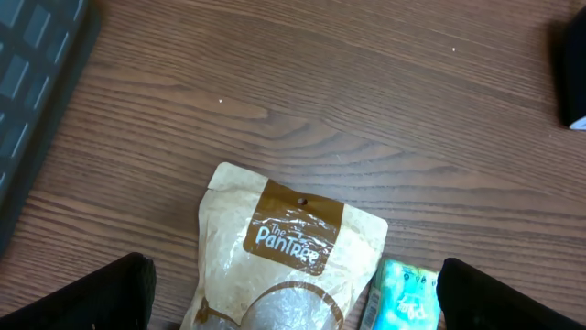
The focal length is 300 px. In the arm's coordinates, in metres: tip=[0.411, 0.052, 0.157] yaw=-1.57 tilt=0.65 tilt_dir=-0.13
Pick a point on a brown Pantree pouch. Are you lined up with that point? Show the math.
Brown Pantree pouch: pixel (291, 244)
Spot straight below the gripper: (274, 242)
Error right in the picture ≈ 0.014 m
Error up in the picture ≈ -0.002 m
Picture right, in the arm's axes = (cos(yaw), sin(yaw)) = (cos(-1.57), sin(-1.57)) = (0.001, -1.000)
Picture up, in the arm's axes = (-sin(yaw), cos(yaw)) = (1.000, 0.001)
Move = error right * picture right + error up * picture up = 0.014 * (0.001, -1.000) + (-0.002) * (1.000, 0.001) = (-0.002, -0.014) m
Target = tip + move = (0.411, 0.052) + (-0.002, -0.014) = (0.409, 0.038) m
Distance to move = sqrt((-0.002)^2 + (-0.014)^2) = 0.014 m
Lined up (within 0.02 m)? 0.014 < 0.02, so yes
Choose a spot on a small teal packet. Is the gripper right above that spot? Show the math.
Small teal packet: pixel (404, 303)
Spot straight below the gripper: (274, 242)
Error right in the picture ≈ 0.103 m
Error up in the picture ≈ -0.047 m
Picture right, in the arm's axes = (cos(yaw), sin(yaw)) = (cos(-1.57), sin(-1.57)) = (0.001, -1.000)
Picture up, in the arm's axes = (-sin(yaw), cos(yaw)) = (1.000, 0.001)
Move = error right * picture right + error up * picture up = 0.103 * (0.001, -1.000) + (-0.047) * (1.000, 0.001) = (-0.047, -0.103) m
Target = tip + move = (0.411, 0.052) + (-0.047, -0.103) = (0.364, -0.051) m
Distance to move = sqrt((-0.047)^2 + (-0.103)^2) = 0.113 m
Lined up (within 0.02 m)? 0.113 >= 0.02, so no
